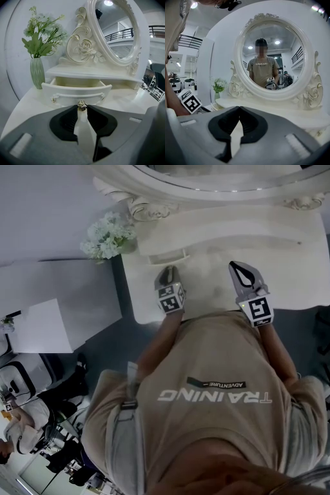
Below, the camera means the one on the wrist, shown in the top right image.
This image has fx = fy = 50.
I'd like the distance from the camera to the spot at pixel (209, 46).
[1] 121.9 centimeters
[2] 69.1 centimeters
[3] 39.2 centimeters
[2] 69.1 centimeters
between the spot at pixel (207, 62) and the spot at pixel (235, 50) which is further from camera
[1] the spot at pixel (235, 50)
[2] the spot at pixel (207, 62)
[2] the spot at pixel (207, 62)
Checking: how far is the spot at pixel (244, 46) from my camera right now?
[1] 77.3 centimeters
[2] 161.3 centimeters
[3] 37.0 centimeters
[3] 37.0 centimeters
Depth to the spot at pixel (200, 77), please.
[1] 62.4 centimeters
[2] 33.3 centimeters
[1] 62.4 centimeters
